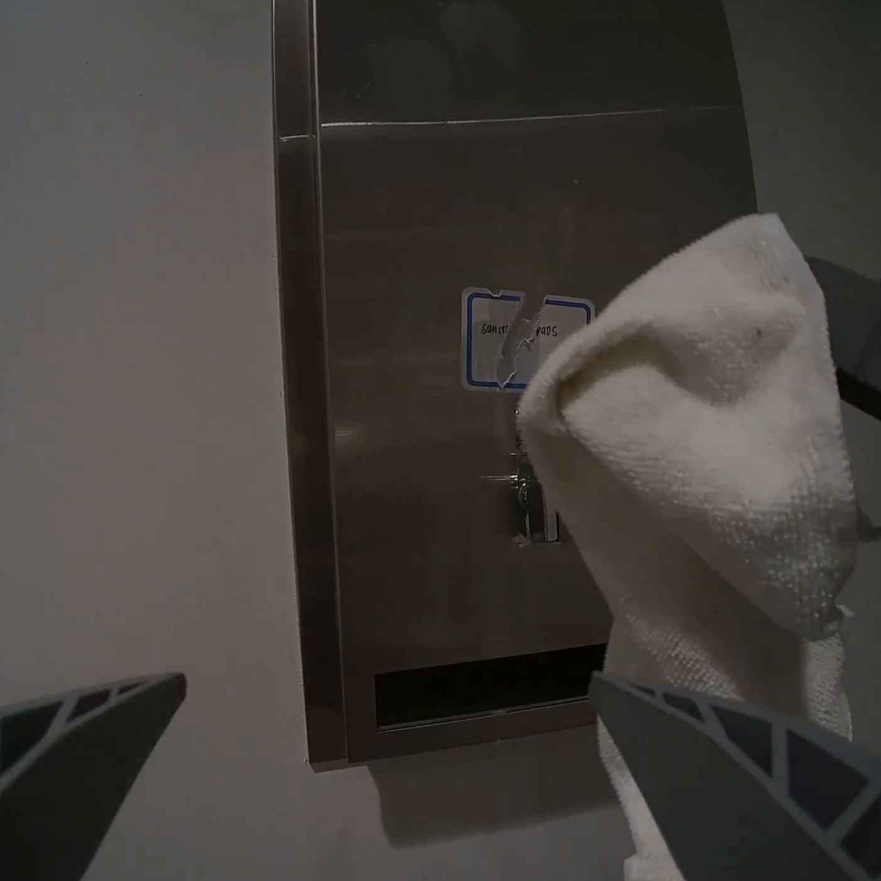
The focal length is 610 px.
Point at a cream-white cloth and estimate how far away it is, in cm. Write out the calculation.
Location: (685, 434)
Endpoints: (560, 513), (849, 468)
Span in pixels = √((849 - 560)² + (513 - 468)²) = 292 px
Real span ≈ 7.5 cm
Depth = focal length × real span / span in pixels = 610 × 7.5 / 292 = 15.7 cm
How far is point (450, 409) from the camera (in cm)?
34.5
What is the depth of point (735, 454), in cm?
14.7
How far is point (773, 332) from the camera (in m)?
0.143
